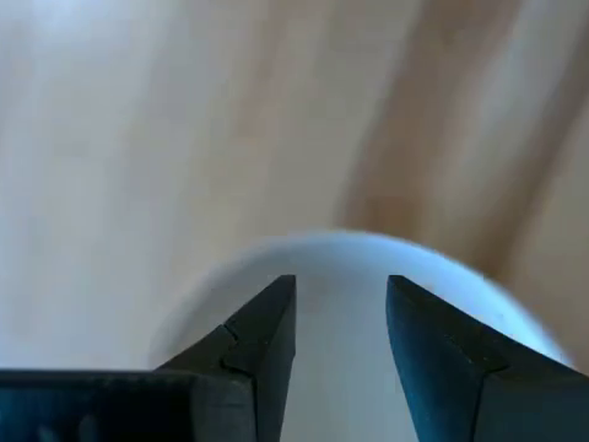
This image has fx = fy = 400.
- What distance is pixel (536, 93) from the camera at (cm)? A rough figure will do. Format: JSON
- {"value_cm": 18}
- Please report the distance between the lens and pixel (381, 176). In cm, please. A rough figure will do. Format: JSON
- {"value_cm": 20}
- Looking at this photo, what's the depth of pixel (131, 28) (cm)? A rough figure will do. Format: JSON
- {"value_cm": 24}
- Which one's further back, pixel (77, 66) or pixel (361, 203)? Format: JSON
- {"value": "pixel (77, 66)"}
